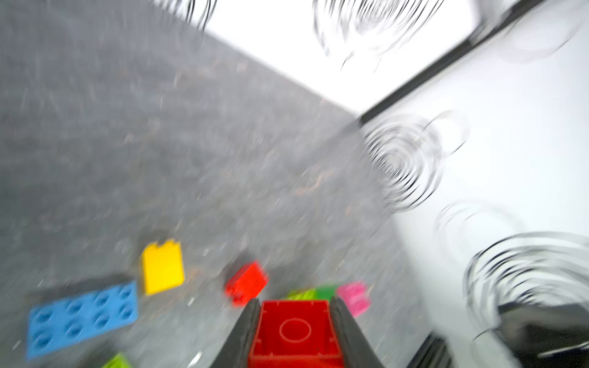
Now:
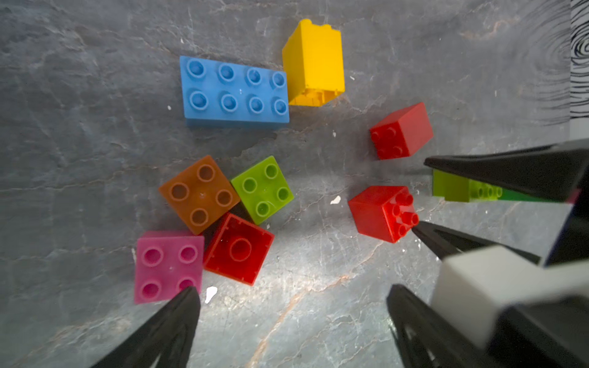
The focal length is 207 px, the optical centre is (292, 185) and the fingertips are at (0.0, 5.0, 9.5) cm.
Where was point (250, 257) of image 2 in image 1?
out of view
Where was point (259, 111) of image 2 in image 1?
[105, 324]
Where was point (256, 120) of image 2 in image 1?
[101, 333]
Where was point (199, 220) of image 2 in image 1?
out of view
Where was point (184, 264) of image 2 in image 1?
out of view
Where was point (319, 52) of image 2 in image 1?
[159, 265]
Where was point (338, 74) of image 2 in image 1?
[177, 272]
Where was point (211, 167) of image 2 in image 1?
out of view
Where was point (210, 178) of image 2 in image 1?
out of view
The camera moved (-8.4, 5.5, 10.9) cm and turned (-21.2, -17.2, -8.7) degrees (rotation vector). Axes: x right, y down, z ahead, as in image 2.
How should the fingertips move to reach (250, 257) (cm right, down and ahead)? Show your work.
In image 1: out of view, so can't triangulate
Depth by eye ≈ 12.8 cm
Right of the camera ≈ -2.6 cm
Down from the camera ≈ 4.2 cm
Offset = (right, down, depth) - fingertips = (-2.6, 4.2, 12.8) - (0.0, 5.0, 9.5) = (-2.6, -0.8, 3.3) cm
Between the fingers? no
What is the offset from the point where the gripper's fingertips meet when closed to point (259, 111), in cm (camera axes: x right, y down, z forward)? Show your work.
In image 1: (105, 324)
Lens distortion: small, but non-square pixels can throw off triangulation
Depth by eye ≈ 12.5 cm
Right of the camera ≈ -2.0 cm
Down from the camera ≈ -4.2 cm
Offset = (right, down, depth) - fingertips = (-2.0, -4.2, 12.5) - (0.0, 5.0, 9.5) = (-2.0, -9.2, 3.0) cm
Between the fingers? no
